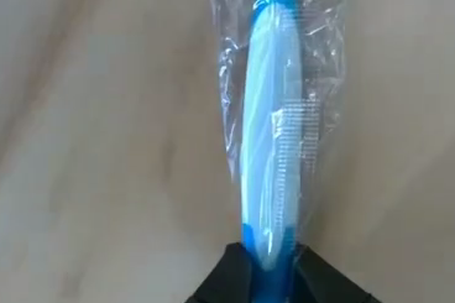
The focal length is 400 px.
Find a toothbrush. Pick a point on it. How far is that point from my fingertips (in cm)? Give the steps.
Where the fingertips would meet: at (266, 271), depth ≈ 11.0 cm
Toothbrush: at (273, 79), depth ≈ 8.2 cm
Ahead = object depth − fingertip depth = 8.2 − 11.0 = -2.8 cm
Right of the fingertips ≈ -0.1 cm
Down from the fingertips ≈ -4.4 cm
Straight-line distance = √(ahead² + right² + down²) = √((-2.8)² + (-0.1)² + (-4.4)²) = 5.2 cm
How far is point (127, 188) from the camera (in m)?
0.10
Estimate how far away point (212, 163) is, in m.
0.10
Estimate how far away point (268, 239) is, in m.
0.09
